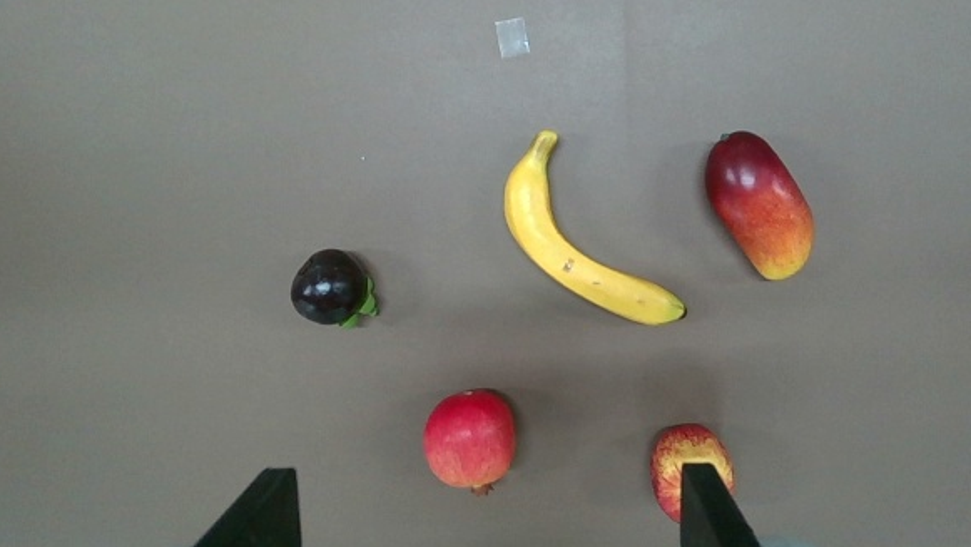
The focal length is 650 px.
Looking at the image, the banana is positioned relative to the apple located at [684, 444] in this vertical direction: up.
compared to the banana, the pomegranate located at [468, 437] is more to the left in this shot.
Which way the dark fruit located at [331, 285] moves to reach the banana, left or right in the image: right.
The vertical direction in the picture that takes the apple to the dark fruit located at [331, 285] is up.
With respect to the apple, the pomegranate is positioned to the left in the frame.
